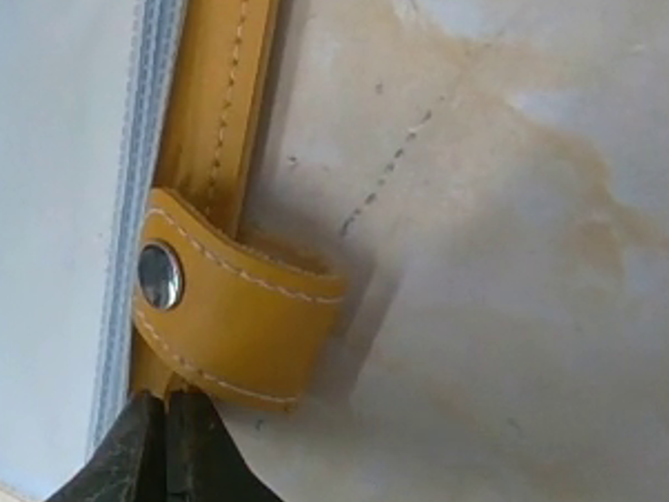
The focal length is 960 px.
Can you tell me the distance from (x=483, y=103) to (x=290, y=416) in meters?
0.055

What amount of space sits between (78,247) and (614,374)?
3.09 inches

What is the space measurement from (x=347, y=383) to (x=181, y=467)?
0.038 m

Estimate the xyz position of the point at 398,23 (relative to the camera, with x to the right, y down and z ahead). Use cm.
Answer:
(0.8, -2.9, 12.8)

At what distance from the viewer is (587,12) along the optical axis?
119mm

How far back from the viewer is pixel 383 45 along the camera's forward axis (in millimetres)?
129

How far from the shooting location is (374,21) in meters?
0.129

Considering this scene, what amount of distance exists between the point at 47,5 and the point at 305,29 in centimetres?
4.0

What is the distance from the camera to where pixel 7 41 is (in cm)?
14.4

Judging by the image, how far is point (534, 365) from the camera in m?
0.131

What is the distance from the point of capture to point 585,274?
0.412ft

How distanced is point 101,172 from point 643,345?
0.256ft

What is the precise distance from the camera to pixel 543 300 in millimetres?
128

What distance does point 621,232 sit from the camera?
0.403ft

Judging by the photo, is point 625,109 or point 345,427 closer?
point 625,109

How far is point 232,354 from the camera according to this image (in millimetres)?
131

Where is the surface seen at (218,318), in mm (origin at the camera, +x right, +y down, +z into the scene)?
(-16, 9, 129)

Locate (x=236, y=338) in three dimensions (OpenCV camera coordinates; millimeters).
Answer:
(-13, 12, 129)

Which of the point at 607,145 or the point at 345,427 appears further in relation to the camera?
the point at 345,427
